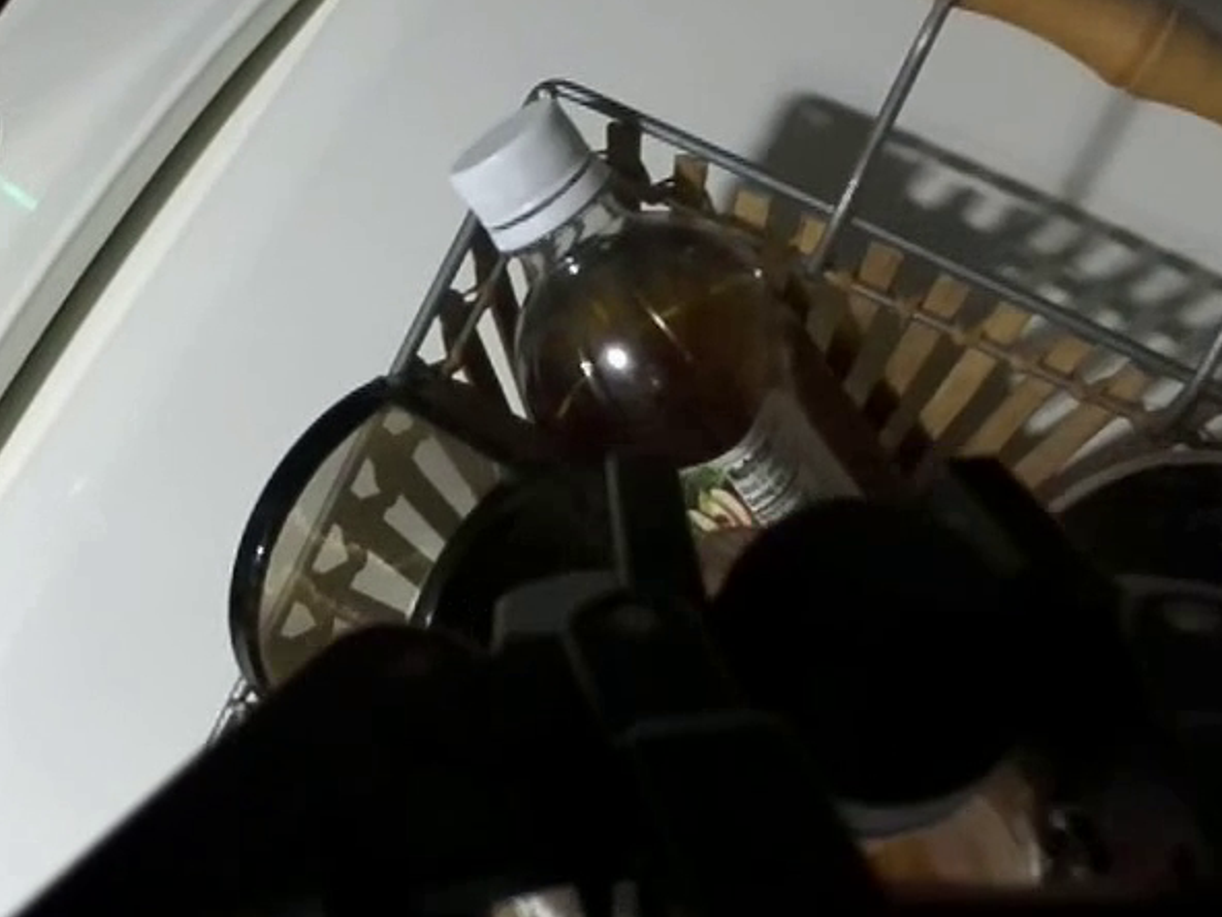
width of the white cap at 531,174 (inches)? Roughly 1.2 in.
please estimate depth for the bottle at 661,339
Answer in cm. About 33.8 cm.
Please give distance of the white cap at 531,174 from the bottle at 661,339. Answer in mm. About 47 mm apart.
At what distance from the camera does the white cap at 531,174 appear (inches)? It's roughly 13.1 in from the lens.
